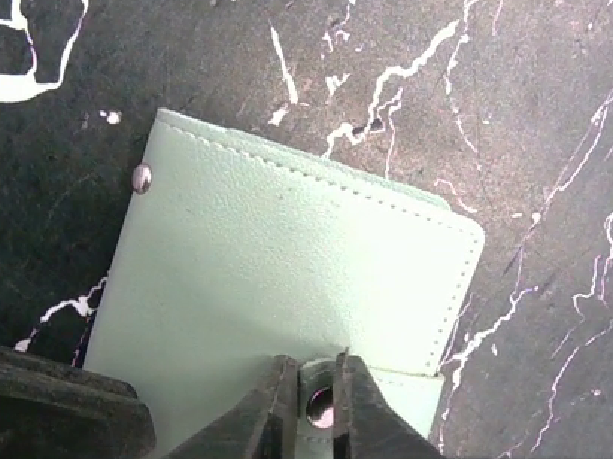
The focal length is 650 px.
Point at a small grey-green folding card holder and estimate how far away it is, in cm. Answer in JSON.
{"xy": [288, 257], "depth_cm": 14.9}
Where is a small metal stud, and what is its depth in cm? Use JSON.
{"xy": [143, 176], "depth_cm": 14.4}
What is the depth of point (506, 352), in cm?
17.2
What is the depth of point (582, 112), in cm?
16.3
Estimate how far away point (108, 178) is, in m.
0.150
